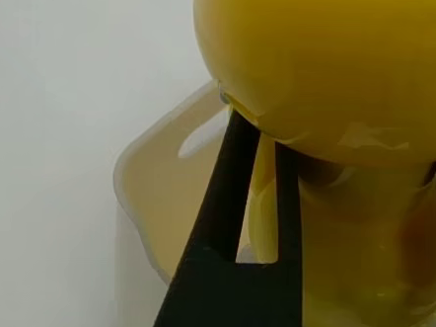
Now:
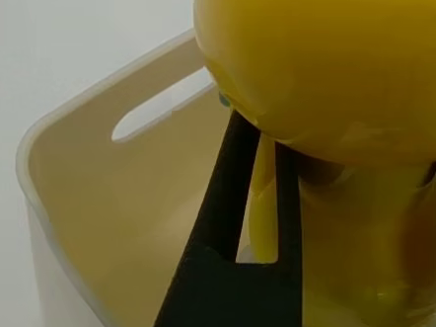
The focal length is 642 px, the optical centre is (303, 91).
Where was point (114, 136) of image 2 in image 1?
[180, 153]
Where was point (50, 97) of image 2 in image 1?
[96, 116]
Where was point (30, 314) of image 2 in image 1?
[95, 313]
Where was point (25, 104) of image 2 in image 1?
[73, 123]
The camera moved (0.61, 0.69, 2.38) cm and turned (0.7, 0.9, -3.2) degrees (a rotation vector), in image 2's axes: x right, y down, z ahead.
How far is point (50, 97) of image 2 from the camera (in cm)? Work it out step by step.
In image 1: (96, 116)
Lens distortion: small
Corrected for the turn = (96, 116) rotated by (-0.7, -0.9, 3.2) degrees = (83, 112)
Parallax in x = 83 - 50 = 33 px
Pixels from centre = 83 - 303 = -220 px
Depth = (focal length * move right - pixels from centre * move ahead) / parallax = (642 * 0.61 - (-220) * 2.38) / 33 = (391.62 - (-523.6)) / 33 = 915.22 / 33 = 27.7 cm
